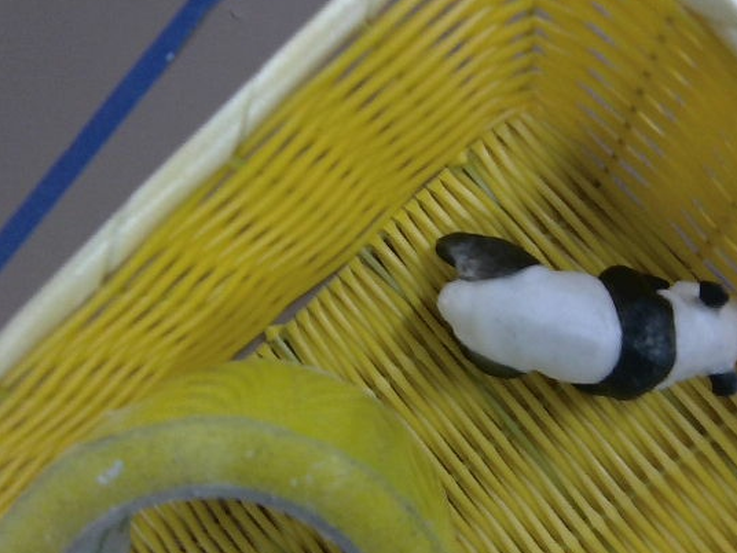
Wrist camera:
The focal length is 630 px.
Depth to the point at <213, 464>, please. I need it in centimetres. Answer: 10.6 cm
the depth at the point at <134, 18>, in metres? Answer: 0.260 m
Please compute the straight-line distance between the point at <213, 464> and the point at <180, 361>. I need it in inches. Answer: 4.7 in
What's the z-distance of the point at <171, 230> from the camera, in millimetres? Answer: 169 mm
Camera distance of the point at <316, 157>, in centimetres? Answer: 18.0 cm
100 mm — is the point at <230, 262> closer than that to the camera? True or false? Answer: false
